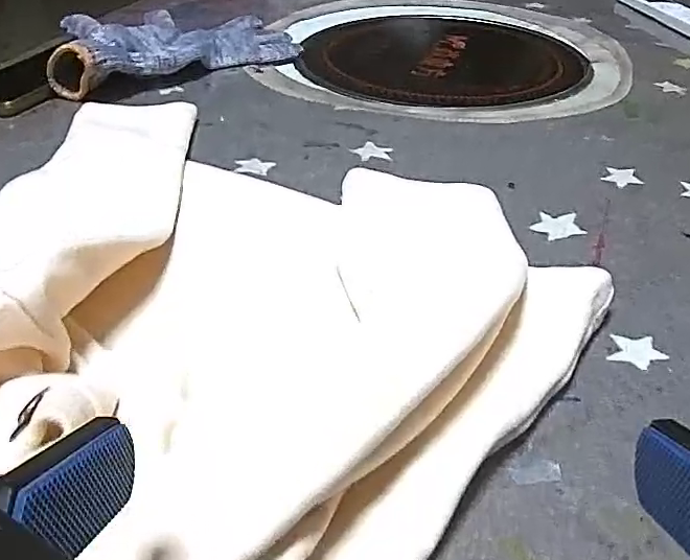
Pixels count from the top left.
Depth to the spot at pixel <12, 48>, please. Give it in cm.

Approximately 278.8 cm

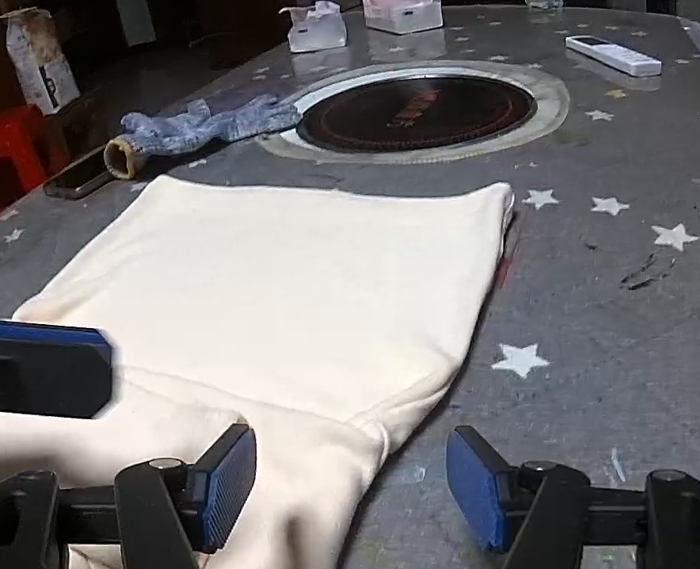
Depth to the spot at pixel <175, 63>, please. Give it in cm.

Approximately 420.3 cm

